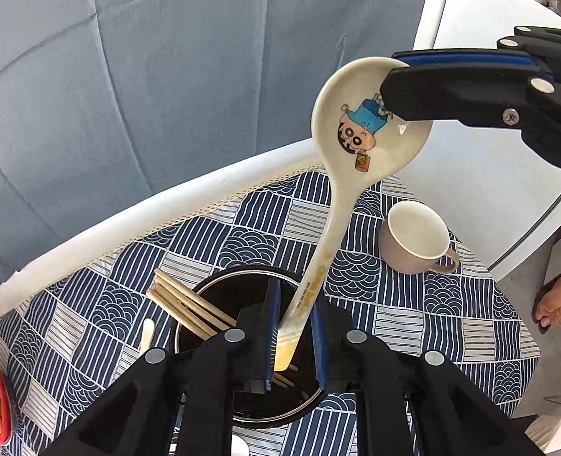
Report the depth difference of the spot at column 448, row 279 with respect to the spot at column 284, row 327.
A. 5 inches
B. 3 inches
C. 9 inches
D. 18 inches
C
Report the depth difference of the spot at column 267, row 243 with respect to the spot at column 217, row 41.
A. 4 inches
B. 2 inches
A
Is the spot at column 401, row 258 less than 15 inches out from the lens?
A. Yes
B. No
A
